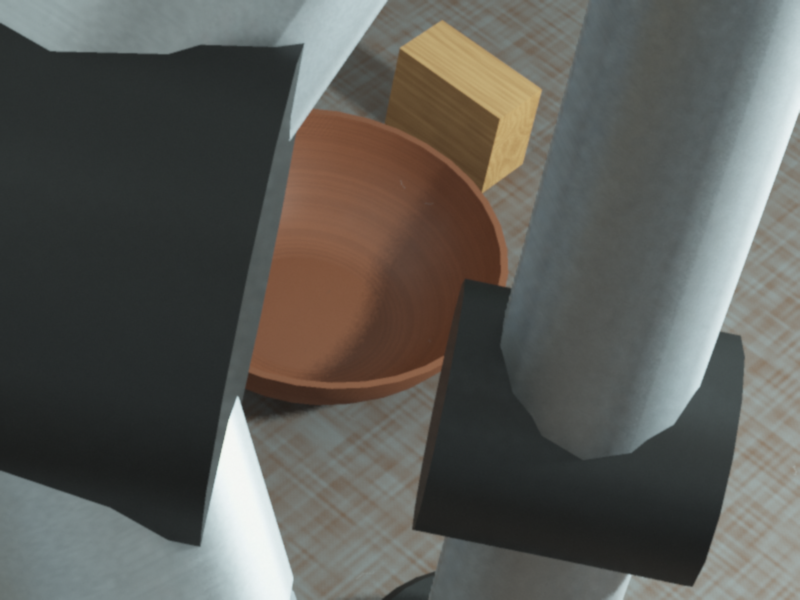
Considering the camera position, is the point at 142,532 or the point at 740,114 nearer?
the point at 142,532

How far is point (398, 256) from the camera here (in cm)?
108.7

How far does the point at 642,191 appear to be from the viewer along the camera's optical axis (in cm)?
69.8

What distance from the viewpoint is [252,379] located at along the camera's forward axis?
0.99 metres

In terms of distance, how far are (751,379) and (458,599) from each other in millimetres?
272

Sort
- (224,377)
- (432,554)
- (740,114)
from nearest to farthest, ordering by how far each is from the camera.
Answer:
(224,377), (740,114), (432,554)

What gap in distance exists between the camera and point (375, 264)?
1.09 meters

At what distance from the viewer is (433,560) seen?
0.99 metres

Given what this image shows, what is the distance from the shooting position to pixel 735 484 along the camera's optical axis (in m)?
1.04

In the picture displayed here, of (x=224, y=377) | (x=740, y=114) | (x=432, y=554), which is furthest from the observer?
(x=432, y=554)

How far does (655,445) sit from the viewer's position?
0.78 m

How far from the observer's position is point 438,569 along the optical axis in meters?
0.88

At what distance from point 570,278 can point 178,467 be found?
0.37 m

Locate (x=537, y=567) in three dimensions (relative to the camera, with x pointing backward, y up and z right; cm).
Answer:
(-81.9, -8.5, 4.4)

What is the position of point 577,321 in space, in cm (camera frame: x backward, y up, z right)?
(-74.0, -0.6, 5.1)

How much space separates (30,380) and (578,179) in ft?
1.18

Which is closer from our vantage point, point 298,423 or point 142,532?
point 142,532

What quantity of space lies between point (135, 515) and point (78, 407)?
0.02 m

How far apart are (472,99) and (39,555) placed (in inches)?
29.12

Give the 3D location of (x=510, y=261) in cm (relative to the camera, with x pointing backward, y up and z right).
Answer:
(-111.0, 1.6, 4.7)

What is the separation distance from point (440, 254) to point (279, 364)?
0.09 m

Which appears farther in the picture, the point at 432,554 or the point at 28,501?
the point at 432,554

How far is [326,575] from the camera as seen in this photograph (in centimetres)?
98.2
